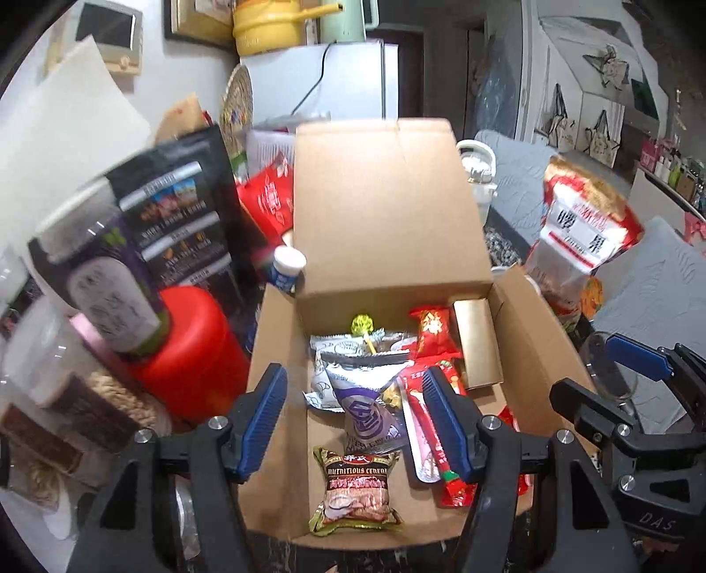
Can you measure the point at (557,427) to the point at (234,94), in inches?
approx. 27.0 in
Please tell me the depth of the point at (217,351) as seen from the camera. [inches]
approx. 7.4 in
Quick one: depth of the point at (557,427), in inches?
approx. 6.8 in
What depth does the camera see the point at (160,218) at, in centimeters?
approx. 19.7 cm
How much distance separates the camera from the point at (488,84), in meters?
approx. 1.335 m
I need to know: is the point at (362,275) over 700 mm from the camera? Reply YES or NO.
NO
